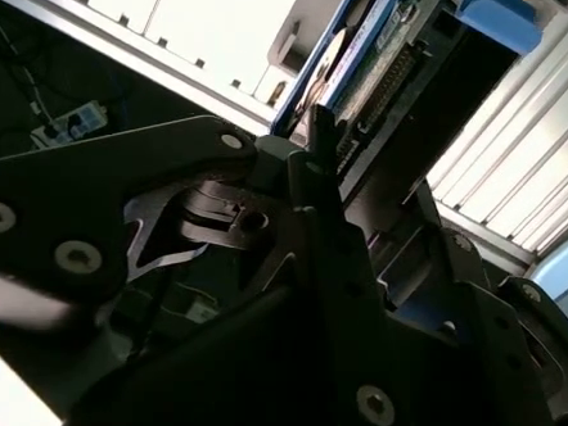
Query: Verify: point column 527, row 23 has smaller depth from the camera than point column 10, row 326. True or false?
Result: False.
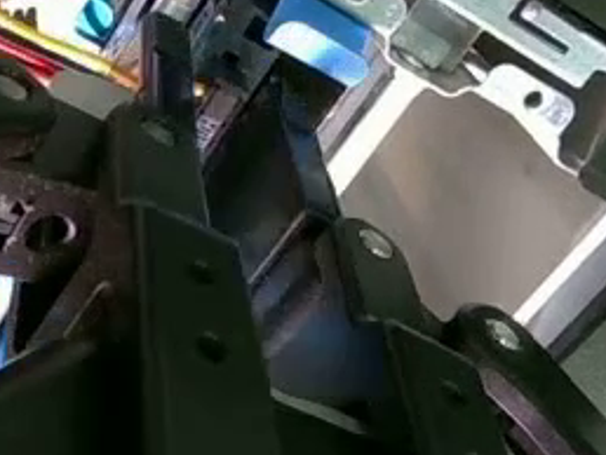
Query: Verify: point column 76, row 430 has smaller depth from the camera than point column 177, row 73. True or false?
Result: True.
